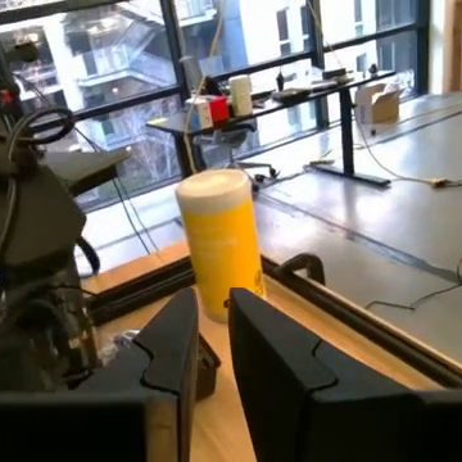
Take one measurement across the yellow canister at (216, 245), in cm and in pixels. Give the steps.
Actual span ≈ 9.9 cm
Edge pixels: (190, 252), (257, 236)
Apparent span = √((257 - 190)² + (252 - 236)²) = 69 px
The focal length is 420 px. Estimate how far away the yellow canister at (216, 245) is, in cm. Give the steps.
Distance from the camera = focal length × actual span / apparent span = 420 × 9.9 / 69 = 60.3 cm
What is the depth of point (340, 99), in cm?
303.7
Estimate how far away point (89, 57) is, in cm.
352.0
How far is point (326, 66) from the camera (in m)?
4.202
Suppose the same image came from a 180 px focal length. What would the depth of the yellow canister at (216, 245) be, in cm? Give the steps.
Distance from the camera = focal length × actual span / apparent span = 180 × 9.9 / 69 = 25.8 cm
